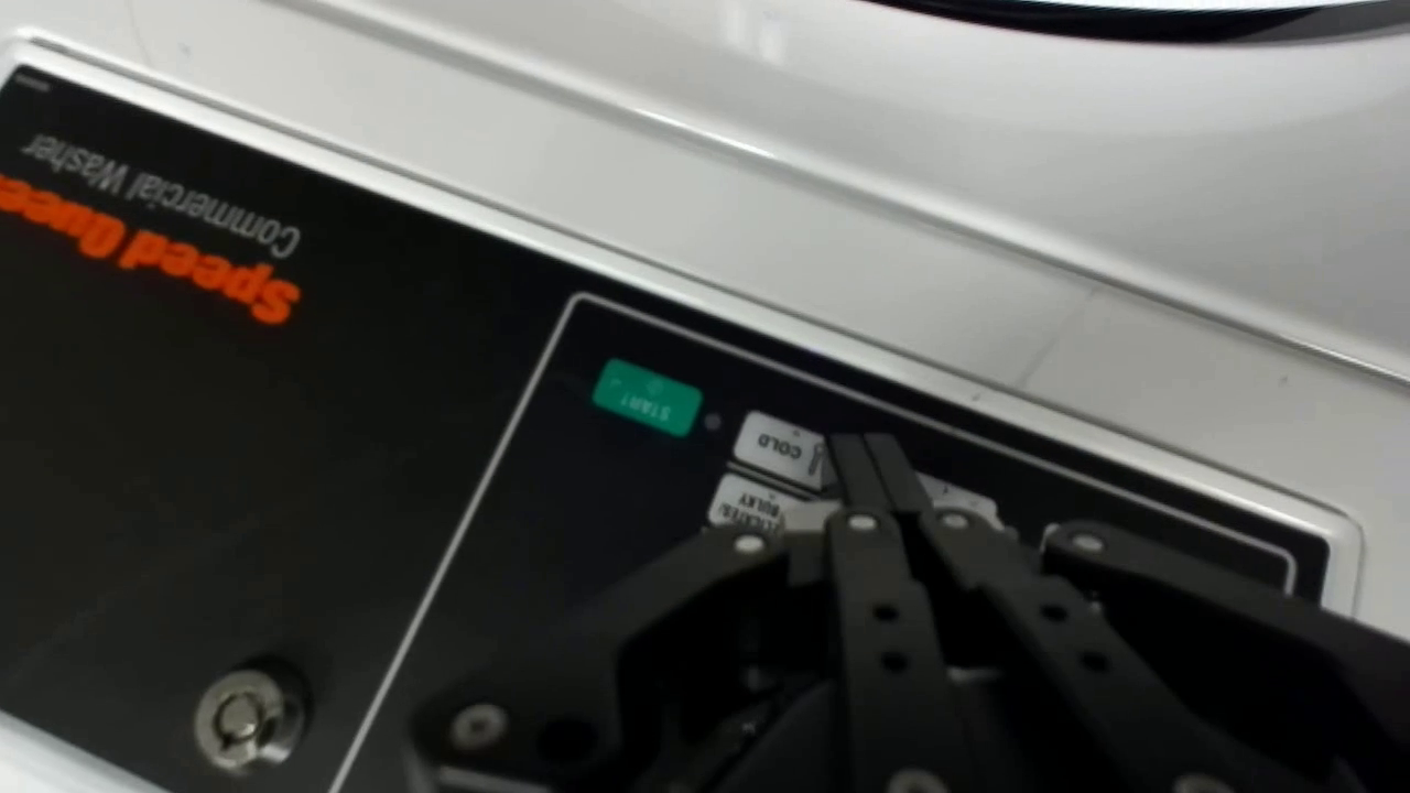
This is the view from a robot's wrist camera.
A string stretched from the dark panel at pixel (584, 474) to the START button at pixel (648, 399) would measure 2.2 centimetres.
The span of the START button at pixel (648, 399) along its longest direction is 2.5 centimetres.
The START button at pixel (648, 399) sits 18.6 centimetres from the camera.
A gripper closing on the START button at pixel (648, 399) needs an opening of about 1.3 centimetres.
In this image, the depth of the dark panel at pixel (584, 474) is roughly 17.9 centimetres.
